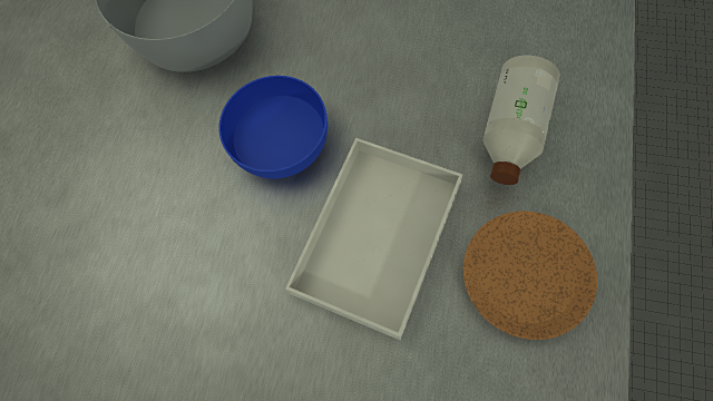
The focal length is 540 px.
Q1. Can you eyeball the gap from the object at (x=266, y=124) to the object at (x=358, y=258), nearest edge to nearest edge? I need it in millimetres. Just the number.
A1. 32

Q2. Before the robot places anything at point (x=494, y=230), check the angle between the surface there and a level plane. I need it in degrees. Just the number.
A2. 30

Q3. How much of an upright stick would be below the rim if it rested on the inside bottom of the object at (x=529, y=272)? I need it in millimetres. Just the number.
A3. 9

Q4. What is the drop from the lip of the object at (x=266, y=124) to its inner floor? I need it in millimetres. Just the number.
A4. 32

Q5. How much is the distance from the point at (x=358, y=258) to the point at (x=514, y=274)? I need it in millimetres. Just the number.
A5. 168

